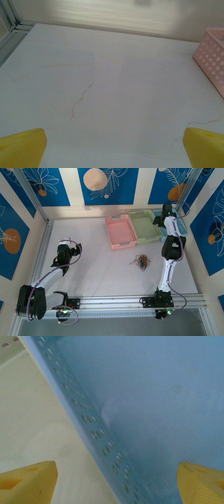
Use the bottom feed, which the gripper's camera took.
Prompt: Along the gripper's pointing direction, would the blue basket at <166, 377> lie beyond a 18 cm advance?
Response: nope

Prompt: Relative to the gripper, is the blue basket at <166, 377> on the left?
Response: nope

